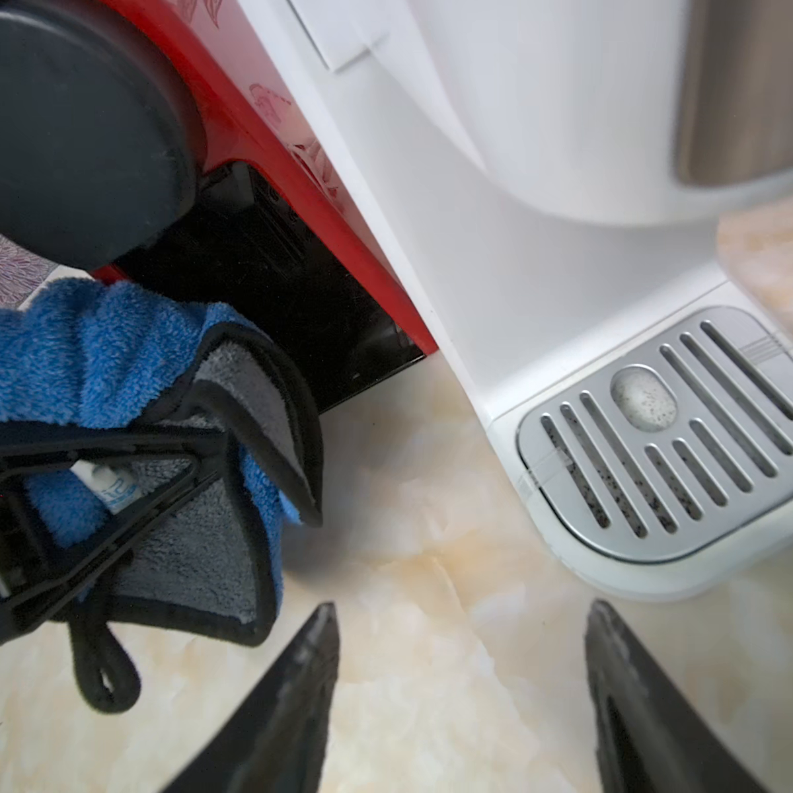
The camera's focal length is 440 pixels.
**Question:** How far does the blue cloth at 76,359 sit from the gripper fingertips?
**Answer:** Looks like 14.0 cm.

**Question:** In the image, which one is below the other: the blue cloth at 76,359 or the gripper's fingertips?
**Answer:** The gripper's fingertips appear below the blue cloth at 76,359 in the image.

